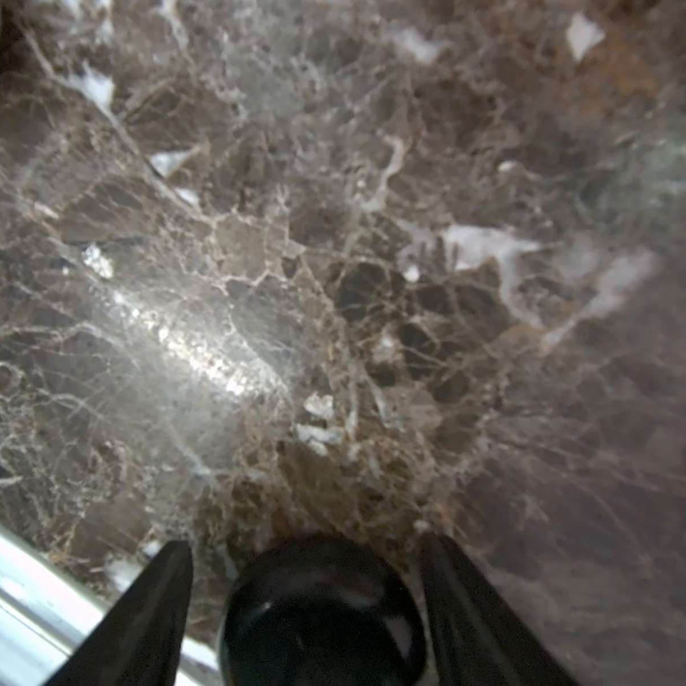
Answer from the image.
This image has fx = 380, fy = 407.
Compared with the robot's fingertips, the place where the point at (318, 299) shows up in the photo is higher.
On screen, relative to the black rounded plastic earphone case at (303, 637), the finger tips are higher.
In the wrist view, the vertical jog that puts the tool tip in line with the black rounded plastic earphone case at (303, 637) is 0.1 cm down.
